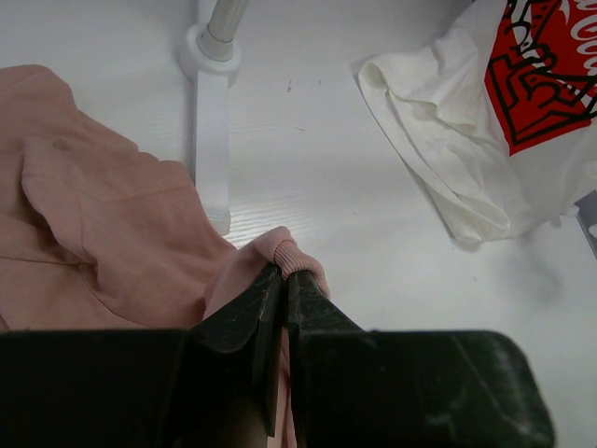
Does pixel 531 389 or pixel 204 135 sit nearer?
pixel 531 389

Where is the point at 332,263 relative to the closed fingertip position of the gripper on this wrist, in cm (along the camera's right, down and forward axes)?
(3.6, 1.7, 20.8)

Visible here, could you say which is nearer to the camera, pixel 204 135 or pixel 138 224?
pixel 138 224

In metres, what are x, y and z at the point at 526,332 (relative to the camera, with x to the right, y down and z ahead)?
(0.279, 0.128, 0.447)

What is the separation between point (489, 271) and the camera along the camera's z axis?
453mm

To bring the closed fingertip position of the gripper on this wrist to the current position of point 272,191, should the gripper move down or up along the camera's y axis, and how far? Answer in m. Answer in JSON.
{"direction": "up", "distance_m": 0.052}

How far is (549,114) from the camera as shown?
489 millimetres

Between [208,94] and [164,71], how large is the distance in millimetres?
52

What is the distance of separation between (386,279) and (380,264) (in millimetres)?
17

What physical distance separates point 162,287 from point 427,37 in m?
0.543

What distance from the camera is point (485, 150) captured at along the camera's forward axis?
1.682ft

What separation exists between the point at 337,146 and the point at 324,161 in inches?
1.19

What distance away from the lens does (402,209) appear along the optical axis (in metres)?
0.421

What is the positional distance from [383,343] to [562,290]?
597 millimetres

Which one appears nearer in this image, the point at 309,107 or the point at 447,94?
the point at 309,107

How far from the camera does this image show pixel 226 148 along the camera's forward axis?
32.5cm

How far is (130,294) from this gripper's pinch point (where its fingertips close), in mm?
138

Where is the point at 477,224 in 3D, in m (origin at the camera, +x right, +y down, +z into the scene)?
(0.208, -0.006, 0.429)

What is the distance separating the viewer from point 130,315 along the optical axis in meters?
0.237

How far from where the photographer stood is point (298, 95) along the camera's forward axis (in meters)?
0.406

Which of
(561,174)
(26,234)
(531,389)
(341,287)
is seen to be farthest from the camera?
(561,174)

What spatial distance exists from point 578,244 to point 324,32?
0.498 metres

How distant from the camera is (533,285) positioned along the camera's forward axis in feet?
1.581

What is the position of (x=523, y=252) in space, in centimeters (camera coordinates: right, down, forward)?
(30.4, 3.2, 49.5)

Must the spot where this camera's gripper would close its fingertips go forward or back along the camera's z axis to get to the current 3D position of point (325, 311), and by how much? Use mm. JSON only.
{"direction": "back", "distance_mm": 58}

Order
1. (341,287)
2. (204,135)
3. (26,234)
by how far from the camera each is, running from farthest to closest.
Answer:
(341,287)
(204,135)
(26,234)

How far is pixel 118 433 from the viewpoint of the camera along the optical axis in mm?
28
